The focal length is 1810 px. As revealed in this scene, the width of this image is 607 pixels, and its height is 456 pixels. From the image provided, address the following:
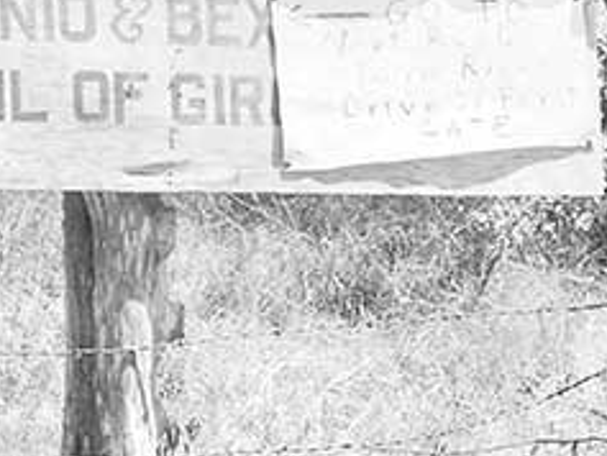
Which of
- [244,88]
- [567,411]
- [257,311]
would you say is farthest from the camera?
[257,311]

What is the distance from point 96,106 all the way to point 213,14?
31 centimetres

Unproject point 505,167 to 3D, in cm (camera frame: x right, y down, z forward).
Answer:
(43, -13, 390)

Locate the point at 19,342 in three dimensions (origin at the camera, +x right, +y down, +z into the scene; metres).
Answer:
(-0.96, 0.38, 6.15)

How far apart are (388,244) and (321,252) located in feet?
1.59

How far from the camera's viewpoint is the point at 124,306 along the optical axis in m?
3.81

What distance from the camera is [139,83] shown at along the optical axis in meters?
3.61

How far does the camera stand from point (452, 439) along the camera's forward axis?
5.05 metres

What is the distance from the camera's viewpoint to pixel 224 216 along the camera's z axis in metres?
8.32

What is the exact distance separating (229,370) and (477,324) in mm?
1070

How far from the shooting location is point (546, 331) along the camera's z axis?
250 inches

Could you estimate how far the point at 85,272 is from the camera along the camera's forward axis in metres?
3.82

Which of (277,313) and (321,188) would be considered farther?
(277,313)

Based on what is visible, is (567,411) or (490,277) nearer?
(567,411)

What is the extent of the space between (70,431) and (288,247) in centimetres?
403

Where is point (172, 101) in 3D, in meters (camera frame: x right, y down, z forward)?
(-0.26, -0.25, 3.64)

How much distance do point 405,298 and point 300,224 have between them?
4.19 ft

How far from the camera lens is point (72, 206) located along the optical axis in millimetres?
3810

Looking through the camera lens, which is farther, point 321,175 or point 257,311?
point 257,311

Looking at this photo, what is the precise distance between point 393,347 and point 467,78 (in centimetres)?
245

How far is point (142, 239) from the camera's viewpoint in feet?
12.6

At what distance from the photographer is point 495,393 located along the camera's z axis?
5688 millimetres

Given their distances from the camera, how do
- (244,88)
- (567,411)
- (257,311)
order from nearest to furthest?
1. (244,88)
2. (567,411)
3. (257,311)
